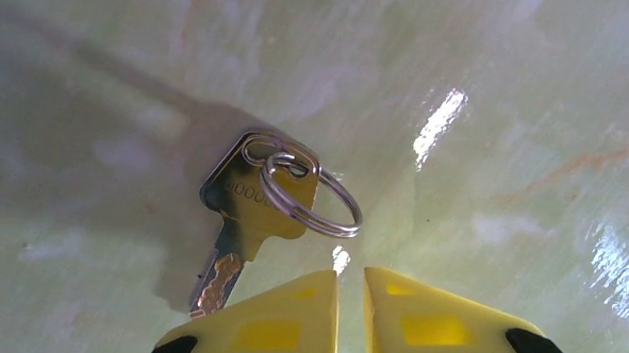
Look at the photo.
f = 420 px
Aiming the tool tip at the key seen at [261, 200] without moving forward requires 2.0 cm left and 2.0 cm up.
Looking down the gripper's axis, the fingertips are behind the key seen at [261, 200] by 0.6 cm.
